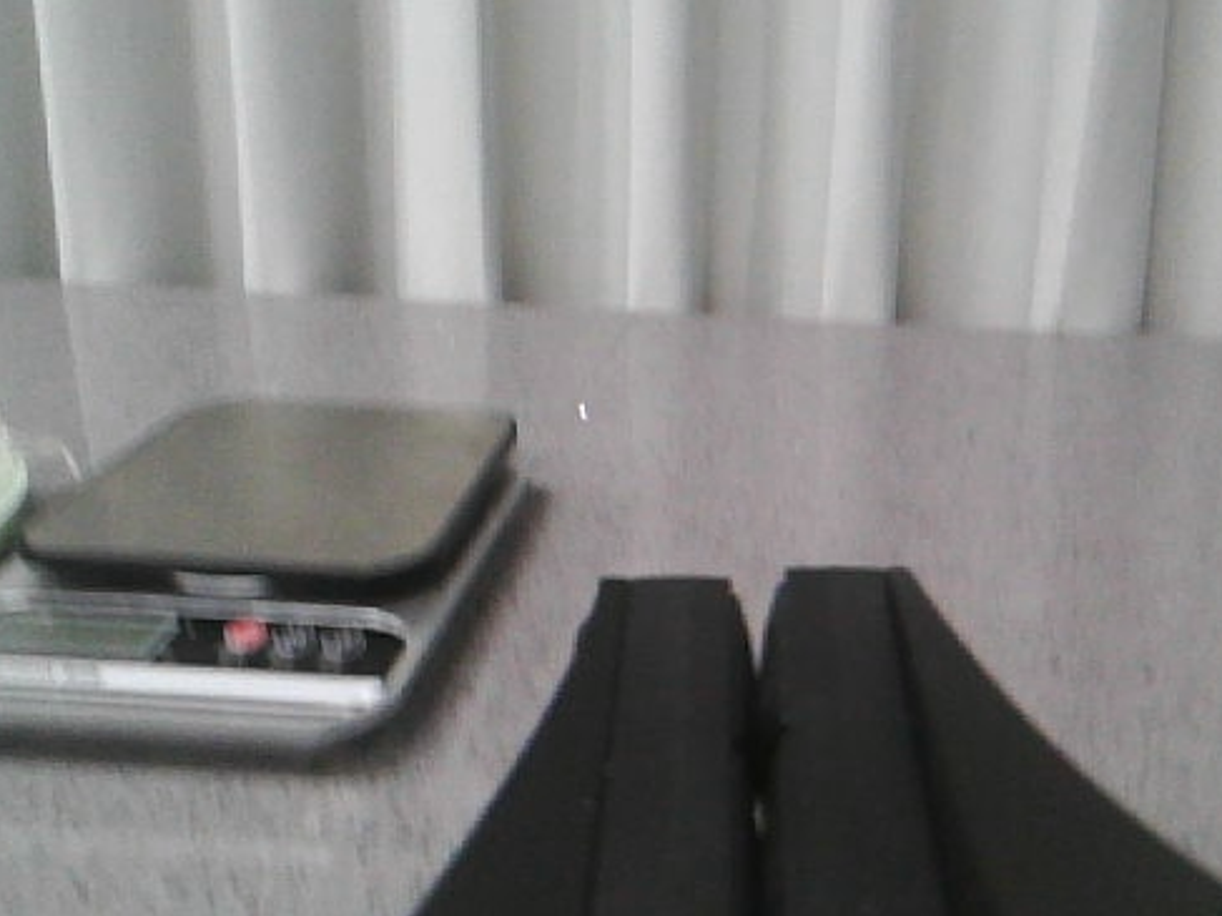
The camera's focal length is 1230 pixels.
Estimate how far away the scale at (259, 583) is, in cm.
39.6
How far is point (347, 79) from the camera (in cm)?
83.6
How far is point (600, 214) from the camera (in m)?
0.834
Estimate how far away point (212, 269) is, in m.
0.873
